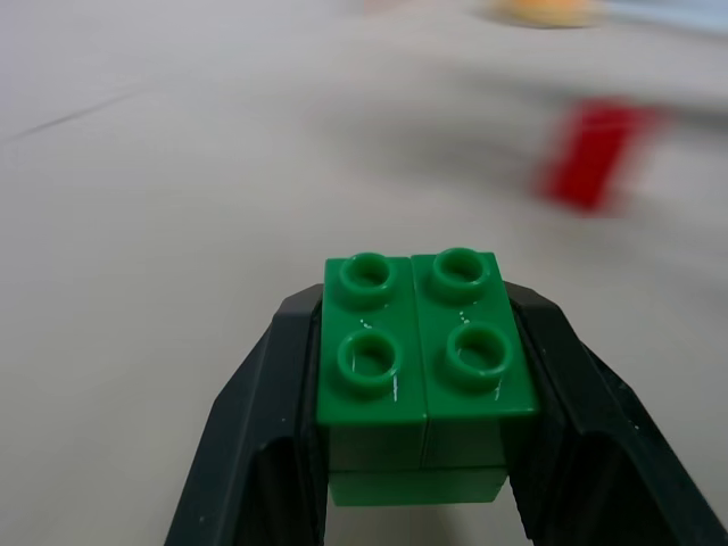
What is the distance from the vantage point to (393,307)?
0.074 meters

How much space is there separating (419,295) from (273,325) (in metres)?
0.025

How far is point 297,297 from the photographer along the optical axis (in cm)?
8.2

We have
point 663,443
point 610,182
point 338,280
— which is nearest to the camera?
point 663,443

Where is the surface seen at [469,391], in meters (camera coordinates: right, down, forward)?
(0.015, 0.017, 0.064)

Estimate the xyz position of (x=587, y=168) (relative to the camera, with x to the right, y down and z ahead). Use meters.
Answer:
(0.094, -0.044, 0.187)

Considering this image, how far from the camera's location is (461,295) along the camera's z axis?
7.3cm

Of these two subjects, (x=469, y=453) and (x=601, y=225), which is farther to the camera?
(x=601, y=225)

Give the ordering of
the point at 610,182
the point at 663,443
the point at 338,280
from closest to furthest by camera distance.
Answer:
the point at 663,443 → the point at 338,280 → the point at 610,182

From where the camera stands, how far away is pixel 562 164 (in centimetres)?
19.2

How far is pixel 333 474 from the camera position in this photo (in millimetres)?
73

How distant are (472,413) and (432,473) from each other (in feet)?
0.062

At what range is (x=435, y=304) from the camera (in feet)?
0.245

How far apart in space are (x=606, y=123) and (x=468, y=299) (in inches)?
5.71

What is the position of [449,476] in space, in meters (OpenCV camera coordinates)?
(0.014, 0.034, 0.075)

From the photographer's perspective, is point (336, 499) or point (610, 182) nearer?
point (336, 499)

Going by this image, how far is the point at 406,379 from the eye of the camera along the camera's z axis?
66 mm

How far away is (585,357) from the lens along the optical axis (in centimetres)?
6.7

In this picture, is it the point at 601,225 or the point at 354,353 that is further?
the point at 601,225

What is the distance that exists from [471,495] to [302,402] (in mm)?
40

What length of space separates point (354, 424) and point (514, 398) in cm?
2.3

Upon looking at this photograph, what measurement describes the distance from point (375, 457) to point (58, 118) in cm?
26.6

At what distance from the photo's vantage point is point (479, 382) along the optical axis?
63 millimetres
